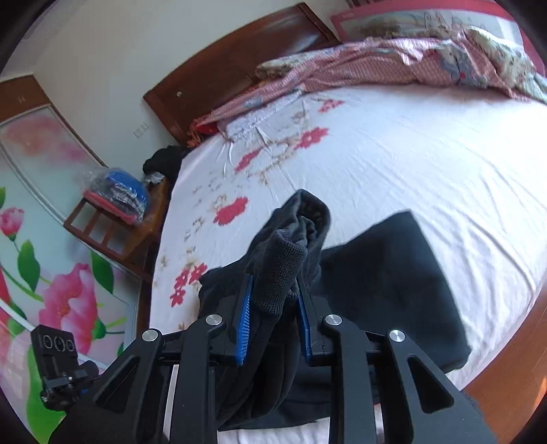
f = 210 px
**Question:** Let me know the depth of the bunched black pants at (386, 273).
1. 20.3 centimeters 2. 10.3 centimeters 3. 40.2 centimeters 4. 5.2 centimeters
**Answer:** 1

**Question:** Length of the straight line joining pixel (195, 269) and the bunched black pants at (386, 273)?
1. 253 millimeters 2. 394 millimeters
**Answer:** 2

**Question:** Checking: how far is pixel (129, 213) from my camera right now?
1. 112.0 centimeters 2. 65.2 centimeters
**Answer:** 1

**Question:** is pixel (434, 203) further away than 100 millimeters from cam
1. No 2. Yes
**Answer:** 2

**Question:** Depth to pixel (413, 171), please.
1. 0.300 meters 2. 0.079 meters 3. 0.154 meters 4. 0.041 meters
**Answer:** 1

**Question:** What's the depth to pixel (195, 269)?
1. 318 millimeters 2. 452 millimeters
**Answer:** 2

